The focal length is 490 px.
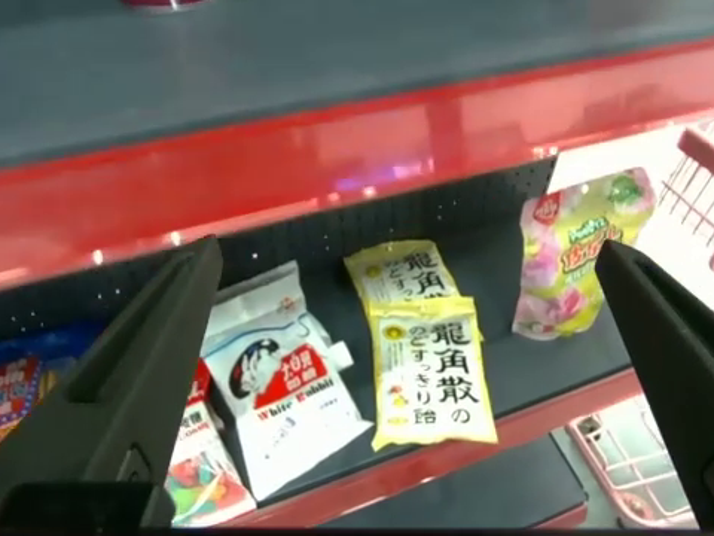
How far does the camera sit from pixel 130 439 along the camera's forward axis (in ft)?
0.264

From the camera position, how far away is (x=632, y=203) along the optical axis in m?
0.532

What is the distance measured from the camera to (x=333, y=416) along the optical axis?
20.57 inches

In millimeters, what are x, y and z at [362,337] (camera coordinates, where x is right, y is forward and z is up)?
(7, 614, -88)

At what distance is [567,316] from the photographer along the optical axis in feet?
1.889

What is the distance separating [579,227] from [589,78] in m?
0.324

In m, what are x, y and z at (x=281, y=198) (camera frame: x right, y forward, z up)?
(-0.031, 0.206, 0.029)

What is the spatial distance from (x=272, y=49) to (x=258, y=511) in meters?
0.427

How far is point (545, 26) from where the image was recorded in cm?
24.0

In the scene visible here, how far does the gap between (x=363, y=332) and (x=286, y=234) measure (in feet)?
0.530

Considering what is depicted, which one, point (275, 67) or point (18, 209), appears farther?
point (275, 67)

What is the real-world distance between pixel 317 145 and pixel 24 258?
0.120 m

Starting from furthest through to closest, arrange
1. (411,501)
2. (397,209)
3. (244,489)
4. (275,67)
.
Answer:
(411,501)
(397,209)
(244,489)
(275,67)

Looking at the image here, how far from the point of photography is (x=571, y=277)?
54.5cm

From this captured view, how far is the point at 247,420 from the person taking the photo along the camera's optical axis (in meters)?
0.513

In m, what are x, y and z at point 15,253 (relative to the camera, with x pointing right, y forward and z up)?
(-0.129, 0.188, 0.005)

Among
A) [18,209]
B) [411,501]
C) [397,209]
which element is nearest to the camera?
[18,209]

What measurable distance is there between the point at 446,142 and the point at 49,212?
0.163 meters

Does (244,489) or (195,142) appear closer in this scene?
(195,142)

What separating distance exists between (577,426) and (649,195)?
0.584 m

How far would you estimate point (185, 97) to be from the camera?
0.673 ft

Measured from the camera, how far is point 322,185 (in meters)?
0.210
